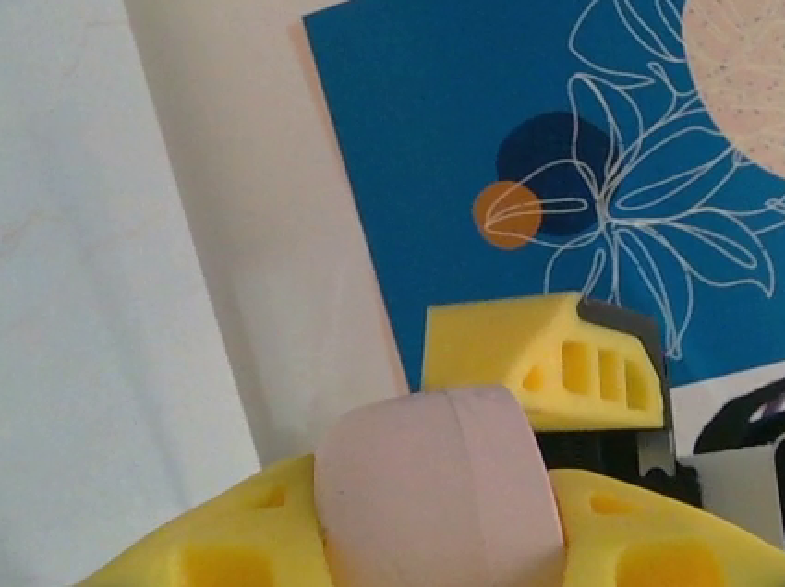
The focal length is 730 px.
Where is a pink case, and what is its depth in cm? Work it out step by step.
Pixel: (436, 482)
Edge pixels: (331, 559), (560, 527)
Span in pixels = sqrt((560 - 331)^2 + (559 - 527)^2) = 231 px
True span ≈ 2.3 cm
Distance = focal length * true span / span in pixels = 730 * 2.3 / 231 = 7.3 cm
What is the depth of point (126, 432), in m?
0.47
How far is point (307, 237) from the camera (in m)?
0.69
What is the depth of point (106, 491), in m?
0.44
